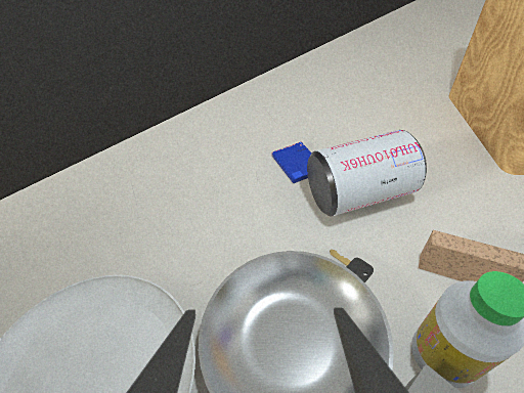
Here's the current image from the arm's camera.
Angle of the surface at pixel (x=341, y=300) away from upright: 56 degrees
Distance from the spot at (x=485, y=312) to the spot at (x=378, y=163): 17.7 centimetres
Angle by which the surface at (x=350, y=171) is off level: 33 degrees
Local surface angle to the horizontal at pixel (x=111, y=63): 90 degrees
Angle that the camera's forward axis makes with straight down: 42 degrees
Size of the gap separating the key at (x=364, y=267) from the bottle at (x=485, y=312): 5.9 centimetres
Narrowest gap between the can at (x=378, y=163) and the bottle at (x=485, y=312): 12.2 centimetres
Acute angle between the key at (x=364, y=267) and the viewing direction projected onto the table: 42 degrees
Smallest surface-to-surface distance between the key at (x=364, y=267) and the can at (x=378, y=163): 3.6 centimetres
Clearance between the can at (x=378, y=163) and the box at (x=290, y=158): 1.8 centimetres
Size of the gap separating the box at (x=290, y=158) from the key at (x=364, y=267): 10.5 centimetres
